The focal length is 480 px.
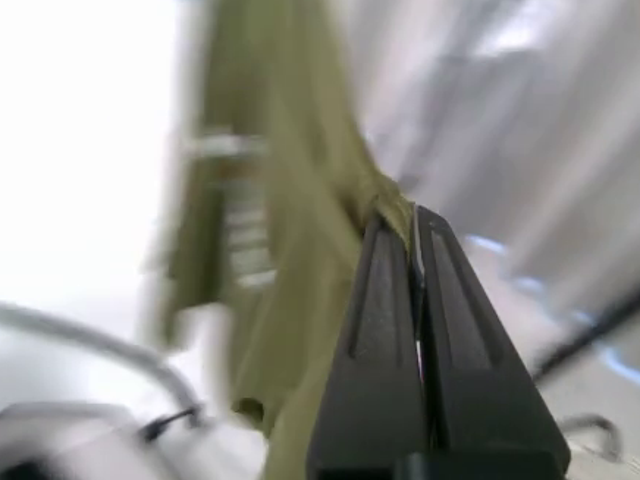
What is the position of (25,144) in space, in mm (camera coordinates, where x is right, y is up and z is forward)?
(-781, 256, 1329)

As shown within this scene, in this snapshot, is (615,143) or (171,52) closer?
(615,143)

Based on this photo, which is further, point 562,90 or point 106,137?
point 106,137

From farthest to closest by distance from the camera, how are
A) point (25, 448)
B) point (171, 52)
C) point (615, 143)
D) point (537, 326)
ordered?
1. point (171, 52)
2. point (537, 326)
3. point (615, 143)
4. point (25, 448)

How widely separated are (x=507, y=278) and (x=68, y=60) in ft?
4.981

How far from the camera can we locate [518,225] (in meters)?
1.293

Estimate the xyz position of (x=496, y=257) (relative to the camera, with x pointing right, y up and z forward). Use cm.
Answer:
(52.3, -5.1, 137.5)

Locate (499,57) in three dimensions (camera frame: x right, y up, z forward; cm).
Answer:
(44.2, 45.1, 112.9)

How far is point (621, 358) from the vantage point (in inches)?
48.90

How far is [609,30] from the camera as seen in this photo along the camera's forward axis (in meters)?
0.905

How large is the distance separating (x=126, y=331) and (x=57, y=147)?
1.973 feet

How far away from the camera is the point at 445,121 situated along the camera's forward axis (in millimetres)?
1323

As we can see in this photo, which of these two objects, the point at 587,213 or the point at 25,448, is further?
the point at 587,213

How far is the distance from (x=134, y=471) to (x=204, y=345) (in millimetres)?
319

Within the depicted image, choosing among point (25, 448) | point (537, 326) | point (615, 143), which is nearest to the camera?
point (25, 448)

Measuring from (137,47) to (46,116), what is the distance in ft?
1.453

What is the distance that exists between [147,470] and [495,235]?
1.055 meters

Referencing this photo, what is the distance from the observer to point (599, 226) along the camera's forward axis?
1114 mm

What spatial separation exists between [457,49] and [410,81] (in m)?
0.188

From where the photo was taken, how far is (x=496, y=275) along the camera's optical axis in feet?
4.363

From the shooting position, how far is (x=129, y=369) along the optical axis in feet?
3.361

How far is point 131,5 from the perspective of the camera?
182.9cm

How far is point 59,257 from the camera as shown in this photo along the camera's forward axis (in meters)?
1.147
